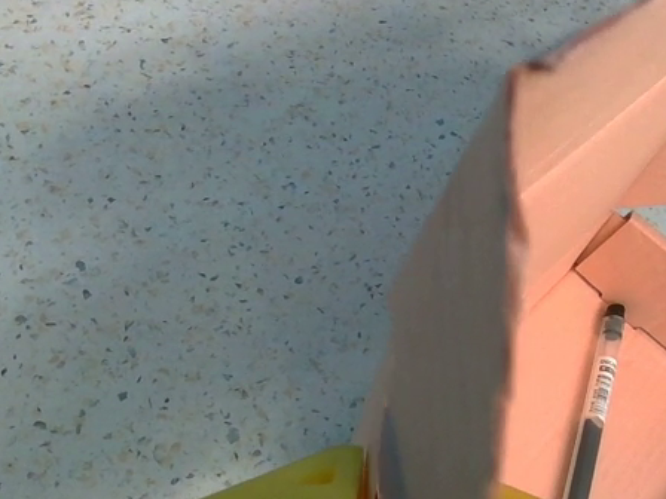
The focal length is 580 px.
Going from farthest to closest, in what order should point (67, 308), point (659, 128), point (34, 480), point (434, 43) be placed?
point (434, 43) → point (67, 308) → point (34, 480) → point (659, 128)

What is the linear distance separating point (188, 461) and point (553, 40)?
285 millimetres

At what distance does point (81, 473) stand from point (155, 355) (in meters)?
0.043

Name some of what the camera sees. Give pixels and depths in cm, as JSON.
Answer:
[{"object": "pen", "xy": [595, 406], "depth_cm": 21.3}]

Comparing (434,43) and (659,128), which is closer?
(659,128)

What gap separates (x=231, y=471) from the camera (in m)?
0.189

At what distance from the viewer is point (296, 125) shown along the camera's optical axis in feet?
0.862

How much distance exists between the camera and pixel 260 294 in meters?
0.220

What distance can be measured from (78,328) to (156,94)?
111 millimetres

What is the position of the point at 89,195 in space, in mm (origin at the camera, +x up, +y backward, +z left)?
(21, -230, 94)

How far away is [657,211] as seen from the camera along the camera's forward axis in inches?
10.69

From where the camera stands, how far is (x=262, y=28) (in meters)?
0.289

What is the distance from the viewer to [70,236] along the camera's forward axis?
0.220 meters

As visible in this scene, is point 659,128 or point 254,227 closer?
point 659,128

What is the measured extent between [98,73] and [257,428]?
0.170 meters

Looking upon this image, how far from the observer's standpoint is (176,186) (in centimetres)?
23.8

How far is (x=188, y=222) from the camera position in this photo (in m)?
0.231

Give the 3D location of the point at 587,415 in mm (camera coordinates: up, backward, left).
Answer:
(-63, -212, -97)
